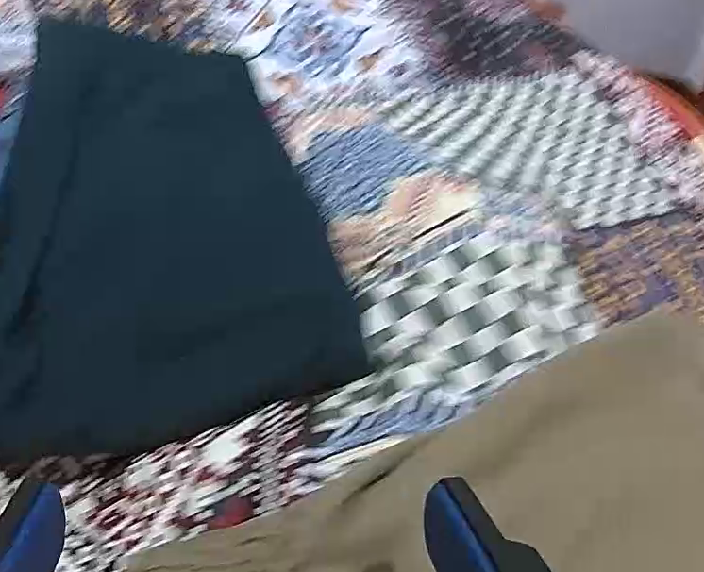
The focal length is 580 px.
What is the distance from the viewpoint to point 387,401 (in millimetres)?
249

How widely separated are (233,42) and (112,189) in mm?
277

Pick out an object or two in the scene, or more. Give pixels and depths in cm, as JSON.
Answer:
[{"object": "khaki pants", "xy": [651, 499], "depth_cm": 18.9}, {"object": "quilt", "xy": [478, 173], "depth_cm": 39.1}]

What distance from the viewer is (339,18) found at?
57.0cm

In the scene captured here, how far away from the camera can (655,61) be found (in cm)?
199.4

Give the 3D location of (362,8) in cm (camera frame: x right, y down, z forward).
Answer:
(2.2, -30.0, 58.1)

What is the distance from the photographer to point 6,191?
0.985 ft

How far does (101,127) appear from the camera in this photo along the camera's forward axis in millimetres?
350

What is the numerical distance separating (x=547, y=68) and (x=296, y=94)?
0.895ft

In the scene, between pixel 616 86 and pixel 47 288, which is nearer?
pixel 47 288

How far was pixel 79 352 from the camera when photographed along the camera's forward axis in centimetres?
26.6

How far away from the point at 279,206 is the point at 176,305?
0.100m

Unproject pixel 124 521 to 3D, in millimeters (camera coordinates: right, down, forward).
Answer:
(-105, 111, 241)

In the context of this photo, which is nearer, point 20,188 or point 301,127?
point 20,188

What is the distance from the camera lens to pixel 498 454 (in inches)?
7.52

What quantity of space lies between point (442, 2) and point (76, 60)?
41.3 centimetres

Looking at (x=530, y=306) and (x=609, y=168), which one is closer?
(x=530, y=306)

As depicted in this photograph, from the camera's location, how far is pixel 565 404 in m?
0.217
